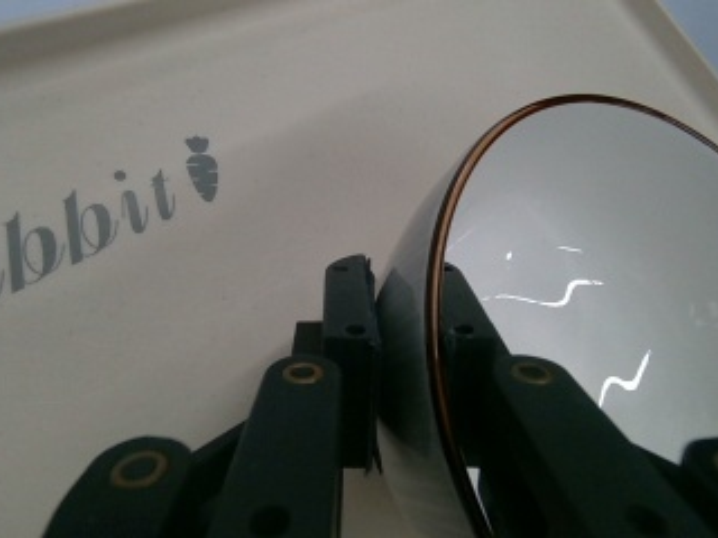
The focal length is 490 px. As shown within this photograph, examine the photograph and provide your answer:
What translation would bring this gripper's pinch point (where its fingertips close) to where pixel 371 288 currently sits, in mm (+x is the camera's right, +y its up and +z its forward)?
(-3, 4, -21)

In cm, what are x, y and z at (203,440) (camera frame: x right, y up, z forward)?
(-3.6, -4.0, 11.1)

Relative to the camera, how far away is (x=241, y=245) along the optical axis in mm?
131

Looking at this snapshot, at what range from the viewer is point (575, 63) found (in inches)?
8.86

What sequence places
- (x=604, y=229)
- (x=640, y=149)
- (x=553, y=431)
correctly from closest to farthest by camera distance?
(x=553, y=431), (x=640, y=149), (x=604, y=229)

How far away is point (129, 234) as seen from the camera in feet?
0.391

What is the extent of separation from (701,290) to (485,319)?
2.83 inches

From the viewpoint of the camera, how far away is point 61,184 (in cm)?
11.6

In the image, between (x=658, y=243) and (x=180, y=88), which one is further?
(x=180, y=88)

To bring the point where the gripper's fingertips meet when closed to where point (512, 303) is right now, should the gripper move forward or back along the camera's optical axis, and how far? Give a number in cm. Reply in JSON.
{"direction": "forward", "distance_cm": 2.8}

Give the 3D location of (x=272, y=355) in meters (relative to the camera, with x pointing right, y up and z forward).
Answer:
(-0.022, -0.022, 0.124)

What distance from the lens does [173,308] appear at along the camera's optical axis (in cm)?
11.8

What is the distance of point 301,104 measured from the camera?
0.154 m

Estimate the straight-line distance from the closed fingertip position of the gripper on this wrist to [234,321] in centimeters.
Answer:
3.8

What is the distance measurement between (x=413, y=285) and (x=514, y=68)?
0.165 m

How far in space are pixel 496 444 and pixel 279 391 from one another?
31mm

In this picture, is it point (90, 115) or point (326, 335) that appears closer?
point (326, 335)

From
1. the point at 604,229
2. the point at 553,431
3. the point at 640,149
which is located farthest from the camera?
the point at 604,229

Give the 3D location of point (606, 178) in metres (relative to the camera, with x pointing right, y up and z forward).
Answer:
(0.054, 0.020, 0.109)

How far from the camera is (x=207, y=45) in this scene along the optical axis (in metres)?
0.146

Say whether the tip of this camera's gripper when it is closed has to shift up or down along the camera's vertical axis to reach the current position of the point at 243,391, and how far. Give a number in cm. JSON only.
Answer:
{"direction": "down", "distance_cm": 2.3}

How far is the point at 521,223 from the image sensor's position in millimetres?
127

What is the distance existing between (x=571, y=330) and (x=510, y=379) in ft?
0.270

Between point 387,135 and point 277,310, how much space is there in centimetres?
7.3

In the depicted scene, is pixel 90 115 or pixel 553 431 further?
pixel 90 115

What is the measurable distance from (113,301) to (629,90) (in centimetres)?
24.2

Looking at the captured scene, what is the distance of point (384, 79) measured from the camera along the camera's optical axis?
17.2cm
